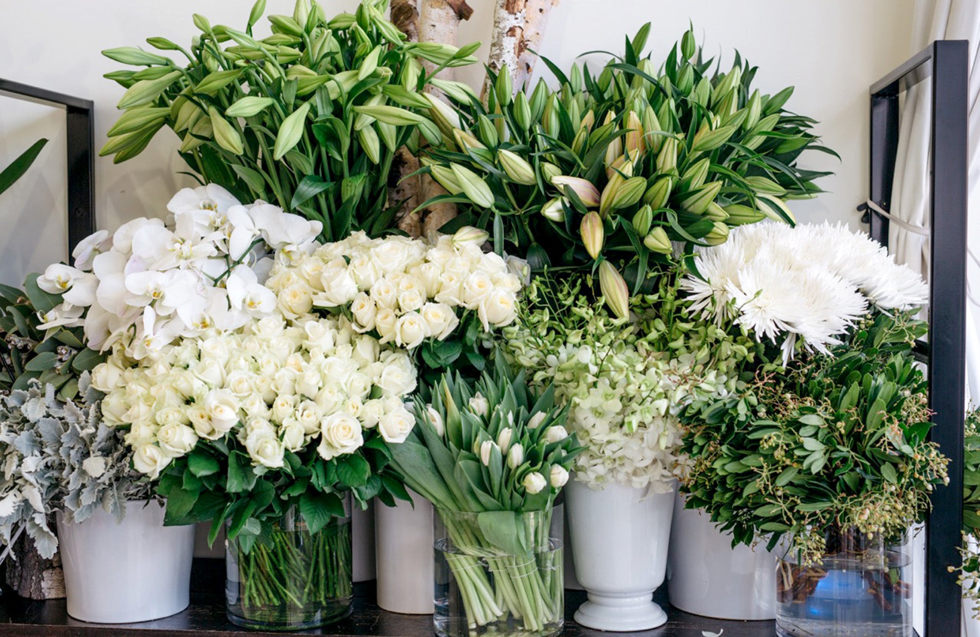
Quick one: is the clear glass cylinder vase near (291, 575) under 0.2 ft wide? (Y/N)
N.

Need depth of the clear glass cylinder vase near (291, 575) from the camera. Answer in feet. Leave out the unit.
4.6

